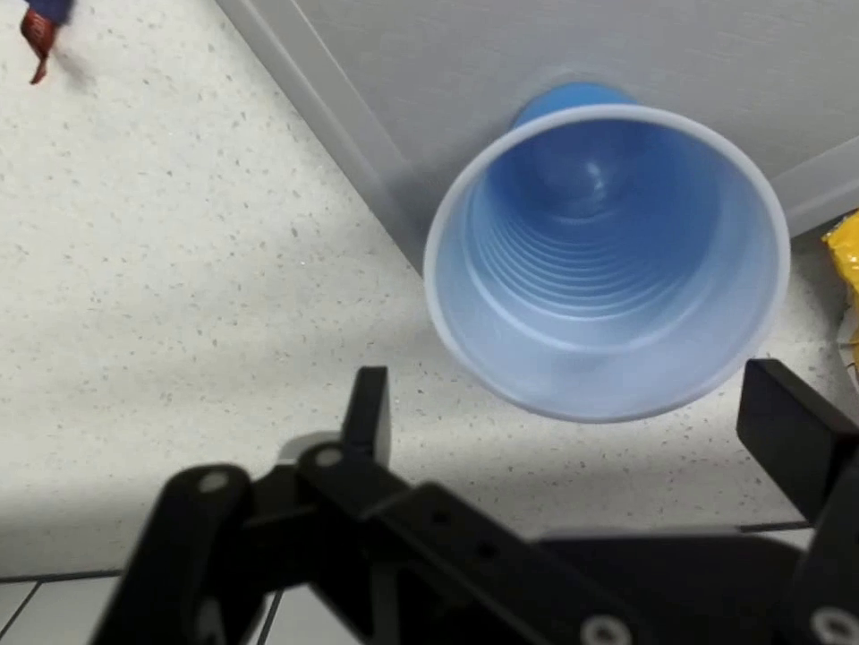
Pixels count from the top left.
With the gripper opened to 180 millimeters, will the cup fit between the fingers?
Options: Yes | No
Yes
